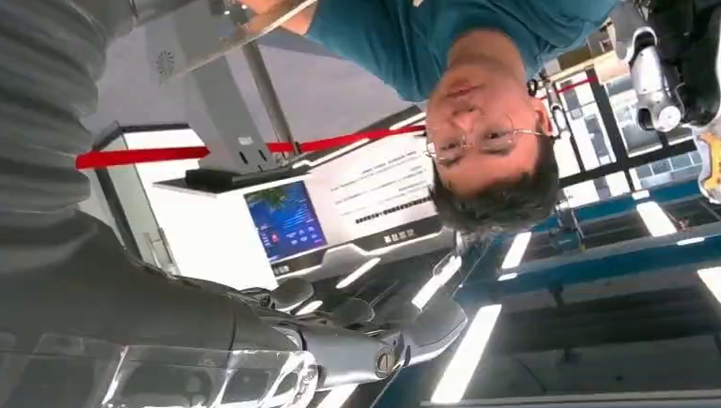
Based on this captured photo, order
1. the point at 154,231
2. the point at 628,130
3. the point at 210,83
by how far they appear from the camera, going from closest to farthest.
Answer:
the point at 210,83 < the point at 154,231 < the point at 628,130

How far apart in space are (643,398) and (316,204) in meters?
7.870

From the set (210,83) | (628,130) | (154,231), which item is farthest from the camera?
(628,130)

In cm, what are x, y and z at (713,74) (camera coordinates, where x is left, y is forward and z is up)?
(-126.8, 143.6, 46.7)

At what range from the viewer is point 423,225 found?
8.414 meters

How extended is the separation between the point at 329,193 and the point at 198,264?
5.828m

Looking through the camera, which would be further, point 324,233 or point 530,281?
point 324,233

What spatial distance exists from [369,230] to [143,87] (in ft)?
21.446

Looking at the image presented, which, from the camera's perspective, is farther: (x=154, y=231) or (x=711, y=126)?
(x=154, y=231)

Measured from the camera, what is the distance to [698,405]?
178.1 cm

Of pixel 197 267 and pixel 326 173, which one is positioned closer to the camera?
pixel 197 267

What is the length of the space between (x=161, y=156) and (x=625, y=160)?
27.177 feet

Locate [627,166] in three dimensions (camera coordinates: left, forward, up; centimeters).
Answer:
(-493.3, 739.7, 69.6)

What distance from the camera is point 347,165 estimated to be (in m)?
8.831

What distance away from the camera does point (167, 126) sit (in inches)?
142.22

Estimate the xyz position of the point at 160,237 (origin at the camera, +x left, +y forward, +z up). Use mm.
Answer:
(1615, 3261, -272)

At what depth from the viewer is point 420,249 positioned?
28.065 feet

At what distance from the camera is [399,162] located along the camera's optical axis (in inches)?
329.89

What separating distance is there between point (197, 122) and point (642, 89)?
161.5cm

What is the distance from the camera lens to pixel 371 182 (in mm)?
8706

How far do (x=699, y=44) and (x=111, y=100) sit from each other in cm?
324.0

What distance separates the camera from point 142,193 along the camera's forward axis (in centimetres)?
328.5

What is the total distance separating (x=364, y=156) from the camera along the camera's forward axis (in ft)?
28.394
